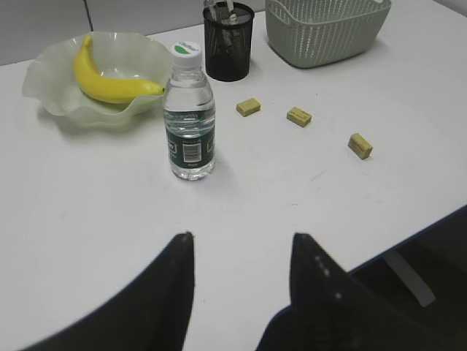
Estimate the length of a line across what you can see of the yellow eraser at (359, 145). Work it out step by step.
True span ≈ 3.4 cm
Edges: (351, 137), (369, 155)
Span in the image = √((369 - 351)² + (155 - 137)²) = 25 px
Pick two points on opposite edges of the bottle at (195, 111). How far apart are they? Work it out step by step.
True span ≈ 5.3 cm
Edges: (164, 111), (214, 111)
Span in the image = 214 - 164 = 50 px
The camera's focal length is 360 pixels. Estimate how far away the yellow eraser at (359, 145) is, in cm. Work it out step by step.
Distance = focal length × true span / span in the image = 360 × 3.4 / 25 = 49.0 cm
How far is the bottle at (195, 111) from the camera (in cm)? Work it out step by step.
Distance = focal length × true span / span in the image = 360 × 5.3 / 50 = 38.2 cm
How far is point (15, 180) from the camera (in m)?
0.438
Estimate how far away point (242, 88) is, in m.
0.589
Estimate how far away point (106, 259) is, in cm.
37.3
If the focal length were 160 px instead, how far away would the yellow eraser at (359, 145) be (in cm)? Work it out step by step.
Distance = focal length × true span / span in the image = 160 × 3.4 / 25 = 21.8 cm
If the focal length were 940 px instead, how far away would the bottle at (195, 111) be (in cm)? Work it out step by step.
Distance = focal length × true span / span in the image = 940 × 5.3 / 50 = 99.6 cm
